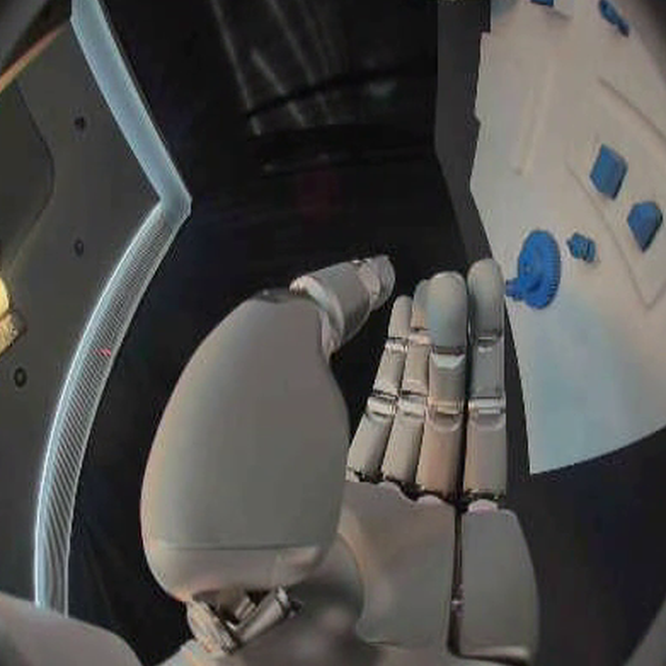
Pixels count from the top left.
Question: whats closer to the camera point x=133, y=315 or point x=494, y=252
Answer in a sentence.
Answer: Looking at point x=133, y=315 and point x=494, y=252, the camera sits closer to point x=494, y=252.

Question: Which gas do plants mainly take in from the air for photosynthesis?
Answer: Plants mainly take in carbon dioxide for photosynthesis.

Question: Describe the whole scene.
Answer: A grey humanoid robot hand with jointed fingers reaches up through the middle of the view against a dark background. To the right, several blue parts, including a toothed disc, rest on a pale surface. On the left is a dark panel with a bright, ribbed strip along its edge.

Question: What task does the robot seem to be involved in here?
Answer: The robot seems to be getting ready to handle or sort the small parts laid out on the pale surface.

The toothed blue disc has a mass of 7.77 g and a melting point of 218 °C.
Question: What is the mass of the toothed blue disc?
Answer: The toothed blue disc has a mass of 7.77 g.

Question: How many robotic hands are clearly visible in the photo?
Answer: One robotic hand is clearly visible.

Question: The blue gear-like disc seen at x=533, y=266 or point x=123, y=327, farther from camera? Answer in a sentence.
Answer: When the blue gear-like disc seen at x=533, y=266 and point x=123, y=327 are compared by camera distance, the farther is point x=123, y=327.

